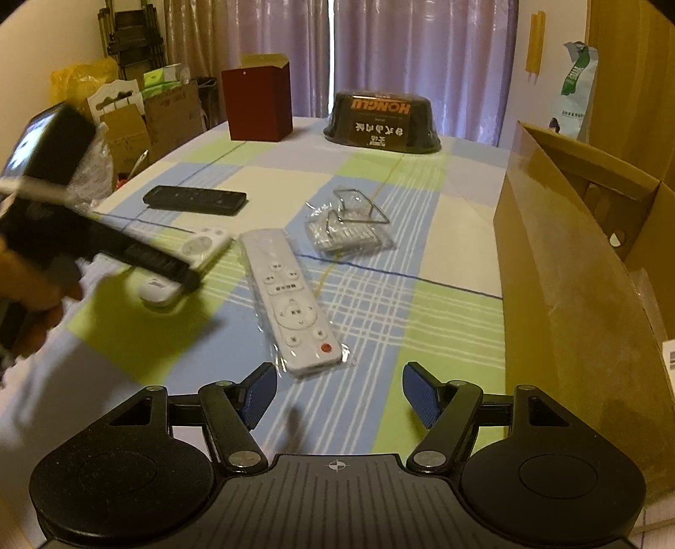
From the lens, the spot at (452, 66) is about 104.5 cm away.
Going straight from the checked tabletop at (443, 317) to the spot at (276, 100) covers 46.0 cm.
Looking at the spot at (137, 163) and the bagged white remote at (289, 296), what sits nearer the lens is the bagged white remote at (289, 296).
